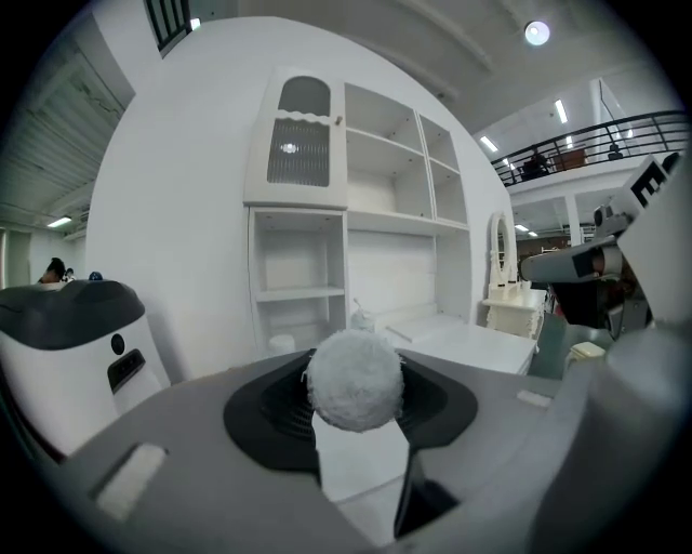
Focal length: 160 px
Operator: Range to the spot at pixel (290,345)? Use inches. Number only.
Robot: 14.6
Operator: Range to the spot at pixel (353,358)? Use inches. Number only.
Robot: 3.4
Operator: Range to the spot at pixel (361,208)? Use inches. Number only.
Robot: 19.3
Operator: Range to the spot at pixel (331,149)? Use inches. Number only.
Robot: 17.1
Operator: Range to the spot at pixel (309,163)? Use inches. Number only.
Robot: 16.4
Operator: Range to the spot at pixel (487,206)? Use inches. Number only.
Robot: 48.2
